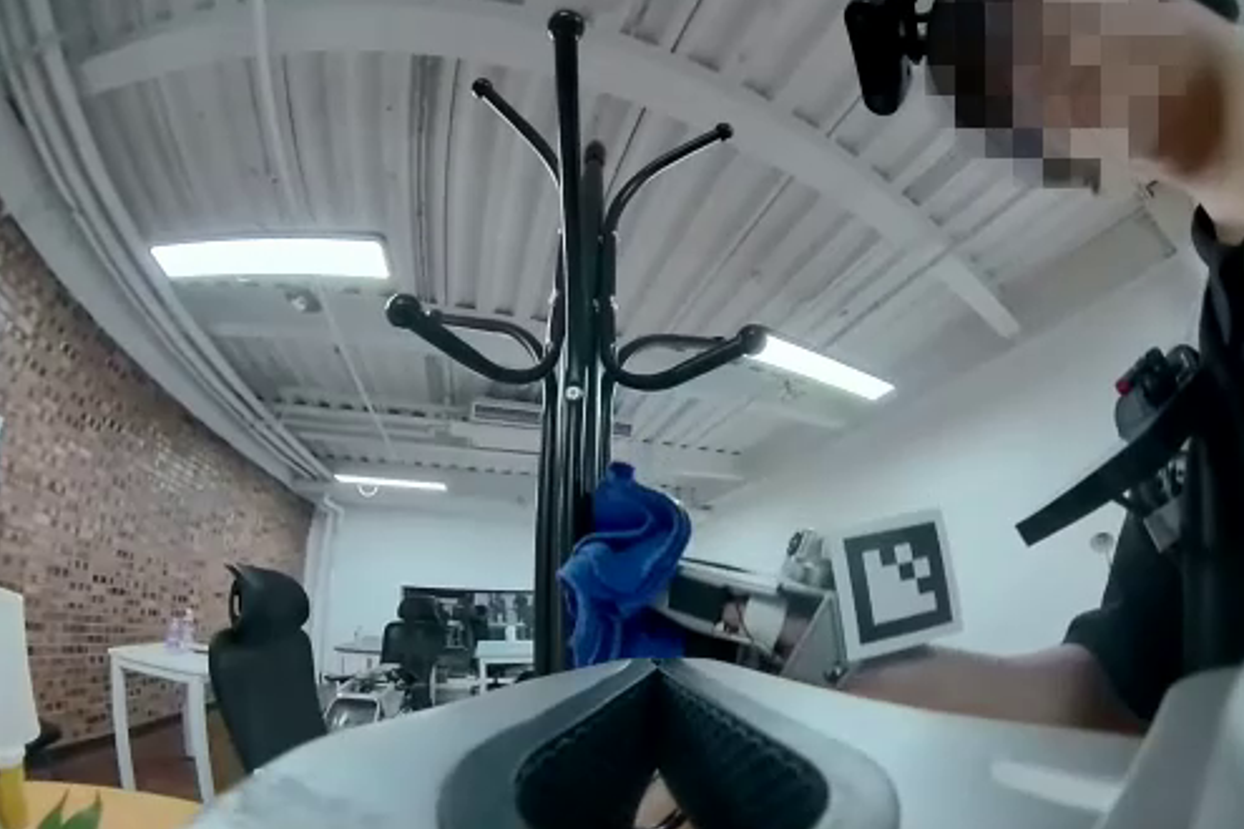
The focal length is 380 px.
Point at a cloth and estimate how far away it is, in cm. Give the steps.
Pixel: (627, 563)
Endpoints: (564, 563), (677, 570)
Span in pixels = √((677 − 564)² + (570 − 563)²) = 113 px
Actual span ≈ 5.6 cm
Depth = focal length × actual span / span in pixels = 380 × 5.6 / 113 = 18.8 cm
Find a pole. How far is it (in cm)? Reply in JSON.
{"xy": [576, 317], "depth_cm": 25.3}
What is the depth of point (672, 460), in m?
4.474
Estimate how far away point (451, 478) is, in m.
4.381
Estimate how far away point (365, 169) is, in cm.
120.1
